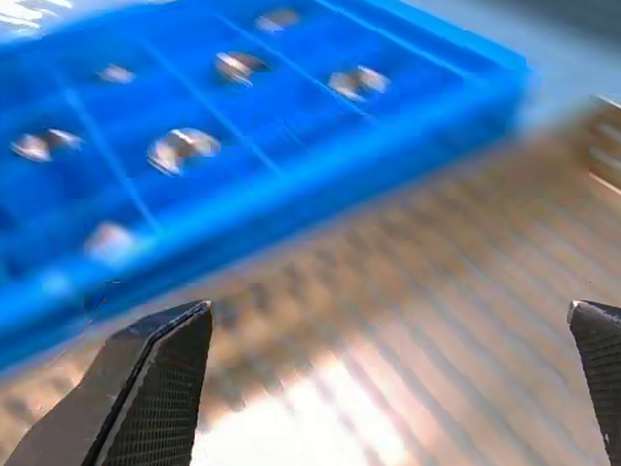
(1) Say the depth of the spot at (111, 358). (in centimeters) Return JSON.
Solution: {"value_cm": 7.5}
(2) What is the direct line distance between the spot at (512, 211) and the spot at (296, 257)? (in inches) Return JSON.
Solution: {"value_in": 4.2}
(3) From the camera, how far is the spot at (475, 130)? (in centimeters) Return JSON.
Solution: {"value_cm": 25.4}
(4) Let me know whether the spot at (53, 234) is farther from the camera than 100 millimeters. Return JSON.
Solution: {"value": true}
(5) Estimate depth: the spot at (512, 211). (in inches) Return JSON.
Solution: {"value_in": 9.7}
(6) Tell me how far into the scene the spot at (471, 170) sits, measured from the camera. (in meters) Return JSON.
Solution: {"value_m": 0.263}
